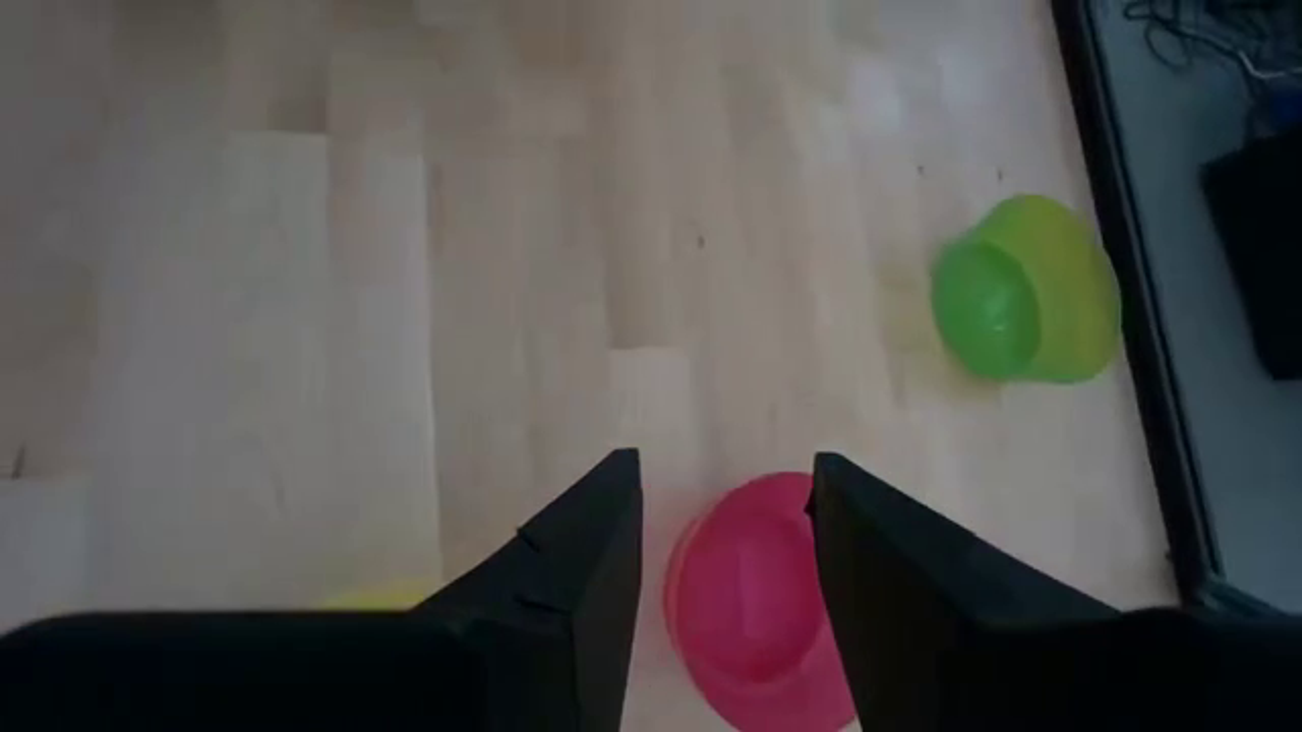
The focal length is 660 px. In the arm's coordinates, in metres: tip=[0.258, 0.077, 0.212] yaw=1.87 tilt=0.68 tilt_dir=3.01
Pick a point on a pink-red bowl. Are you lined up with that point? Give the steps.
Pink-red bowl: pixel (747, 598)
Going straight down, the gripper lands at: (529, 517)
Offset right in the image ≈ 0.116 m
Offset up in the image ≈ -0.041 m
Image right, in the arm's axes = (cos(yaw), sin(yaw)) = (cos(1.87), sin(1.87)) = (-0.295, 0.956)
Image up, in the arm's axes = (-sin(yaw), cos(yaw)) = (-0.956, -0.295)
Move = offset right * image right + offset up * image up = 0.116 * (-0.295, 0.956) + (-0.041) * (-0.956, -0.295) = (0.005, 0.123) m
New position = tip + move = (0.258, 0.077) + (0.005, 0.123) = (0.263, 0.200) m
Distance to move = sqrt(0.005^2 + 0.123^2) = 0.123 m
Lined up (within 0.02 m)? 0.123 >= 0.02, so no
